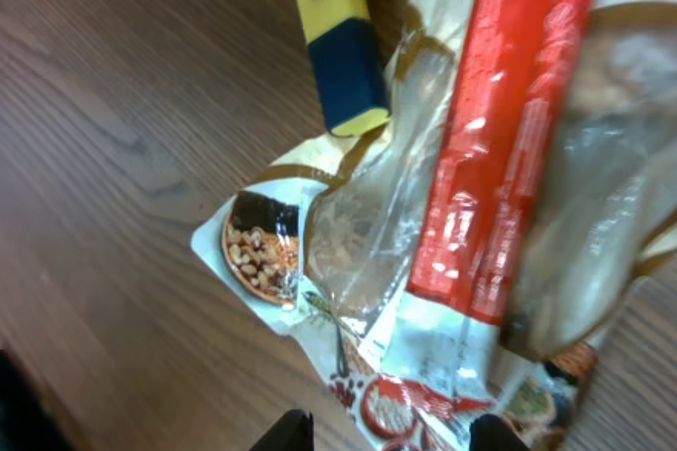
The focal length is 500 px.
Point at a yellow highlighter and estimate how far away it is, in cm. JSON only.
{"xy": [342, 42], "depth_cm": 16.7}
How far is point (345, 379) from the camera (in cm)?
16.9
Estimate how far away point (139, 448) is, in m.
0.282
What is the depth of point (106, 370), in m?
0.290
